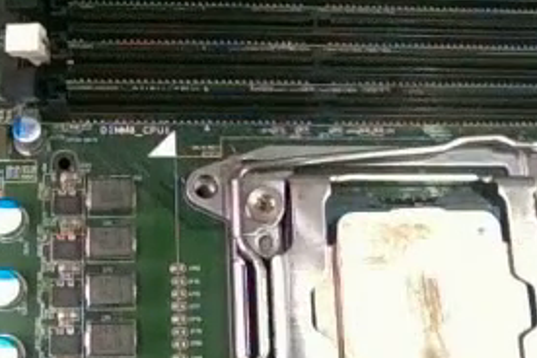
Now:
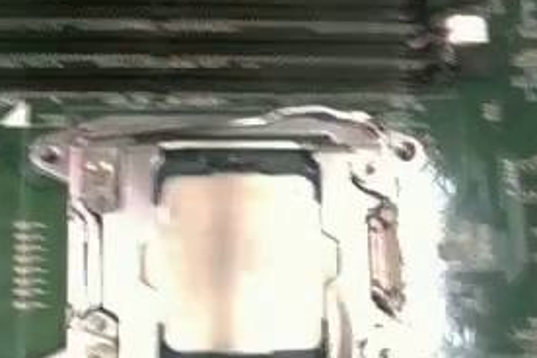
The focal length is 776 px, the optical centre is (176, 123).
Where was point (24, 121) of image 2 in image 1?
[174, 152]
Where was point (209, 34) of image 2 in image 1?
[371, 57]
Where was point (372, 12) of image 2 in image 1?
out of view
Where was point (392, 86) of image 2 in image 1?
out of view
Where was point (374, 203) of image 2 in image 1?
out of view
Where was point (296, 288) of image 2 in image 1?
[489, 339]
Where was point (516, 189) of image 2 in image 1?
out of view
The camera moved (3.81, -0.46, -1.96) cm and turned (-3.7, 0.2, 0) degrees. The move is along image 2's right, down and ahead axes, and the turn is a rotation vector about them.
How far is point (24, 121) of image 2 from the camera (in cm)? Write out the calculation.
In image 1: (174, 152)
Lens distortion: small
Corrected for the turn = (174, 152) rotated by (3.7, -0.2, 0) degrees = (171, 102)
Shift in x = 171 - 24 = 147 px
Pixels from centre = 171 - 176 = -5 px
Depth = (focal length * move right - pixels from centre * move ahead) / shift = (776 * 3.81 - (-5) * (-1.96)) / 147 = (2956.56 - 9.8) / 147 = 2946.76 / 147 = 20.0 cm
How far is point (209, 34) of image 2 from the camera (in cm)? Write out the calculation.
In image 1: (371, 57)
Lens distortion: small
Corrected for the turn = (371, 57) rotated by (3.7, -0.2, 0) degrees = (370, 6)
Shift in x = 370 - 209 = 161 px
Pixels from centre = 370 - 176 = 194 px
Depth = (focal length * move right - pixels from centre * move ahead) / shift = (776 * 3.81 - 194 * (-1.96)) / 161 = (2956.56 - (-380.24)) / 161 = 3336.8 / 161 = 20.7 cm
